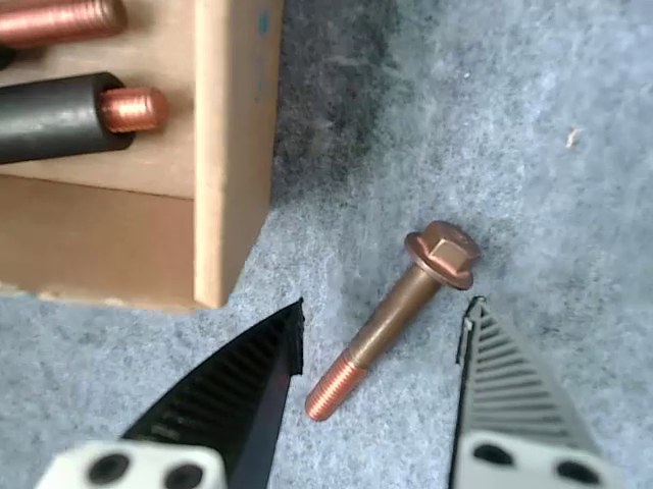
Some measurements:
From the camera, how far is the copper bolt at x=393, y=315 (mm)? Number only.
127
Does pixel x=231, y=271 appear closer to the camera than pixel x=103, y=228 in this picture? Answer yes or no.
yes
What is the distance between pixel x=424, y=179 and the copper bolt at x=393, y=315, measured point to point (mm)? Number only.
38
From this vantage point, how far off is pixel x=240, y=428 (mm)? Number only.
86
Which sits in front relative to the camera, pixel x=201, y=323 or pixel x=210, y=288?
pixel x=210, y=288
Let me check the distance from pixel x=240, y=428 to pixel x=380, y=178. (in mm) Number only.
69
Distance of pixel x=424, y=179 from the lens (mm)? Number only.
119
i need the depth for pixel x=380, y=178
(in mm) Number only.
120
